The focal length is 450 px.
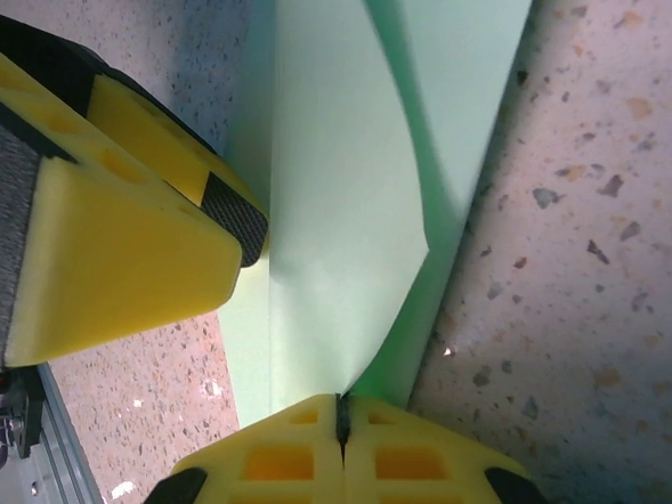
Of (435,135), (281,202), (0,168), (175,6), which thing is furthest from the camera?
(175,6)

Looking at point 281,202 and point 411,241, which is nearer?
point 411,241

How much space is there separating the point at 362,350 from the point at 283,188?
4.7 centimetres

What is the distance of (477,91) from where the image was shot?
80 mm

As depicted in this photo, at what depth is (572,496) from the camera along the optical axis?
71mm

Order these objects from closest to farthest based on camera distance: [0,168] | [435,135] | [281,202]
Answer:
[0,168]
[435,135]
[281,202]

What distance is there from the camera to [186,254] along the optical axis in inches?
3.25

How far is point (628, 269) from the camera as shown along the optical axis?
0.065 m

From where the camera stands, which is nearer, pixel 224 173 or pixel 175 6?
pixel 224 173

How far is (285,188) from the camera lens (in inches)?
4.56

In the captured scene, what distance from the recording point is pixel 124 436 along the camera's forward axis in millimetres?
214

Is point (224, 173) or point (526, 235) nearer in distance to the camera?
point (526, 235)

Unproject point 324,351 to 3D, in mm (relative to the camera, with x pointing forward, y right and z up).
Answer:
(103, -3, -23)

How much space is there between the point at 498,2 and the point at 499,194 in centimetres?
3.3

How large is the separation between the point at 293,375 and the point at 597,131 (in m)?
0.084

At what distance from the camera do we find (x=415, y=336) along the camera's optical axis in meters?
0.090

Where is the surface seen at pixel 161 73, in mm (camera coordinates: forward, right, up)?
(177, -69, 71)

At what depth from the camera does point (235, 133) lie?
0.139 m

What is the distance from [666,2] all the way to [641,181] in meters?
0.025

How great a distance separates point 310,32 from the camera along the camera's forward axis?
110 millimetres

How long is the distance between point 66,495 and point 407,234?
323 millimetres

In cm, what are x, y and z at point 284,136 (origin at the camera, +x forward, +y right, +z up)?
(11.8, -1.4, 3.0)

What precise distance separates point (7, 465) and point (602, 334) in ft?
1.743
